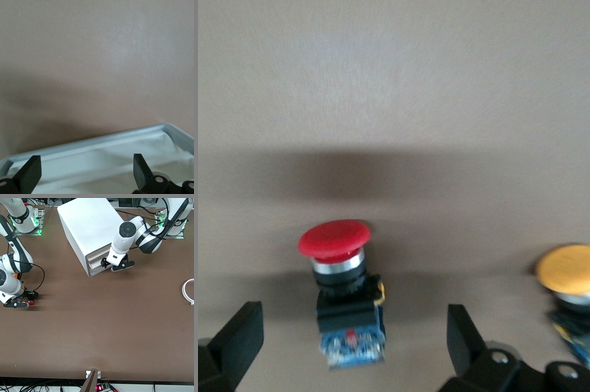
Question: How far should I advance the hand so its fingertips are level with the orange-capped button at (580, 282)?
Answer: ~7 millimetres.

Question: Find the gripper displacement, left-right and up-down in the camera view, that aligns it with the orange-capped button at (580, 282).
Answer: Right 121 millimetres and up 13 millimetres.

Question: For pointing straight at the red button at (333, 273), is the needed shift up or down in the camera frame?
Answer: Up.

Question: Looking at this frame, should the TCP go left to align with the red button at (333, 273)?
Answer: Yes.

